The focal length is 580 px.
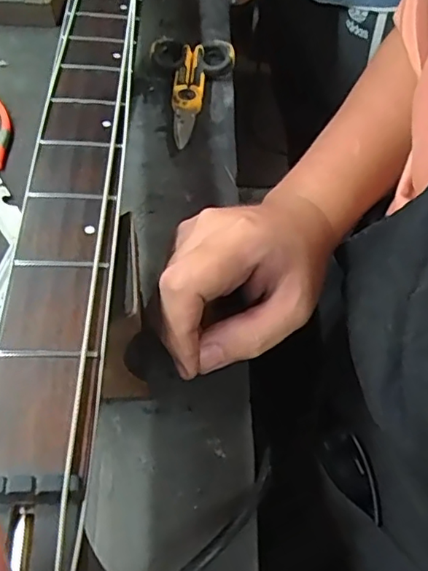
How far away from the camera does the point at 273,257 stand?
0.306m

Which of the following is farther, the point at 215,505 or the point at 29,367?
the point at 215,505

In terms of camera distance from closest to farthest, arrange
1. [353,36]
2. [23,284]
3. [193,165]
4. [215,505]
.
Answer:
[23,284], [215,505], [193,165], [353,36]

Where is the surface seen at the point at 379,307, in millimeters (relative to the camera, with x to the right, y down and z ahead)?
(94, 12, 328)

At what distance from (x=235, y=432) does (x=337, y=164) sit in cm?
19.3

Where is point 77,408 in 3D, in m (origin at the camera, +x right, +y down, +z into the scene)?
(-0.051, 0.045, 0.218)

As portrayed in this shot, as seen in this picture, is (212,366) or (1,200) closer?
(212,366)

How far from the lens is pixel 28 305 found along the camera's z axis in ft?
0.802

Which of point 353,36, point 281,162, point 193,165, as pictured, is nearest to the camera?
point 193,165

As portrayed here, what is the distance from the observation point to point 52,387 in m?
0.222

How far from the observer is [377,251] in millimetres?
340

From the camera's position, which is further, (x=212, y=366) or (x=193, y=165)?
(x=193, y=165)

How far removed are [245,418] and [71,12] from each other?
0.960 feet

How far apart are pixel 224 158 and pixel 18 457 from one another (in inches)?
11.58

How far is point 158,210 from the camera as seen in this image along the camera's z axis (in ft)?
1.348

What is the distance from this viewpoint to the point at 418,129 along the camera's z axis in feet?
1.161

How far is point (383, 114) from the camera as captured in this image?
0.412m

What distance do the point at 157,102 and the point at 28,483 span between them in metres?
0.353

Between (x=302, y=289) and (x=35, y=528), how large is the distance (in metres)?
0.179

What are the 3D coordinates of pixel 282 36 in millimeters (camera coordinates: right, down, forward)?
(128, -465, 1038)

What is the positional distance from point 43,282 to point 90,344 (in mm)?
40

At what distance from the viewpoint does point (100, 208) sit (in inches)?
10.97

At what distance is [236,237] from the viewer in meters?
0.293
